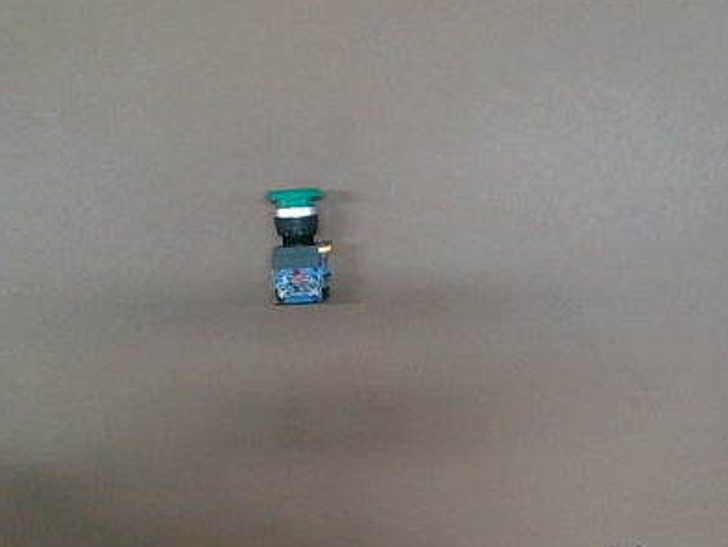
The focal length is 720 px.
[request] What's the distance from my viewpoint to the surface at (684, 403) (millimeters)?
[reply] 480mm
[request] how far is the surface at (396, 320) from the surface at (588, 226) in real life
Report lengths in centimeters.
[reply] 15.0cm
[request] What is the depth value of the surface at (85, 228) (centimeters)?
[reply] 54.7cm
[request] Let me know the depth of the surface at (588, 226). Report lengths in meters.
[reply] 0.482m
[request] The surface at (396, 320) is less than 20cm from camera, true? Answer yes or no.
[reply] No
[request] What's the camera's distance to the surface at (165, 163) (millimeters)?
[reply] 533mm
